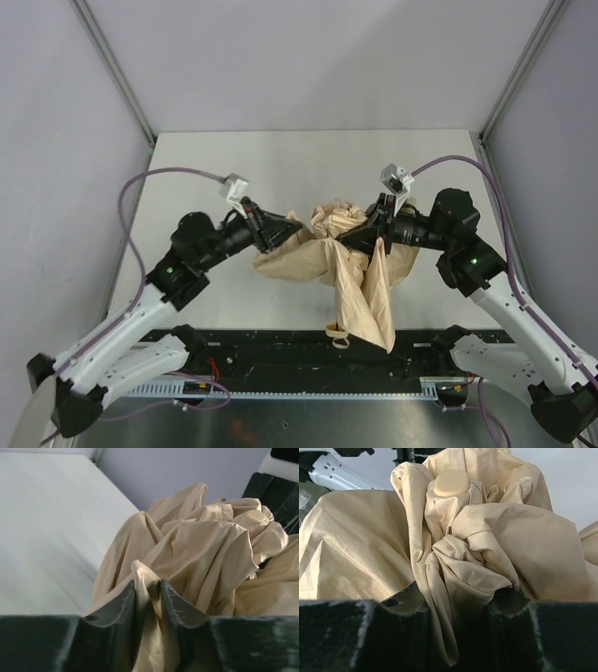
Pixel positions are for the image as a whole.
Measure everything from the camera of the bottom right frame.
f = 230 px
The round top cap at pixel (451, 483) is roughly 0.017 m across.
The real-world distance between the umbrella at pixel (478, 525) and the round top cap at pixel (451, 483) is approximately 0.027 m.
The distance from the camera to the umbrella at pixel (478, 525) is 0.099 m.
